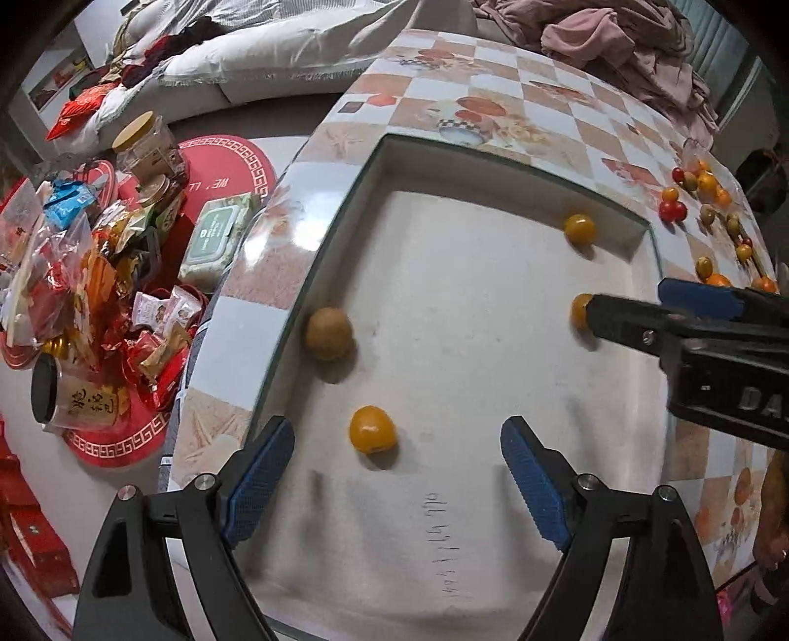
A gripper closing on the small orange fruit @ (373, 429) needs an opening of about 2.1 centimeters.
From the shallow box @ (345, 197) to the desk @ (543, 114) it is 27.4 centimeters.
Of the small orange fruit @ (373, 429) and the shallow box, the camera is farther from the shallow box.
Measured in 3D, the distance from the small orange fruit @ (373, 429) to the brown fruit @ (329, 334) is 4.8 centimeters.
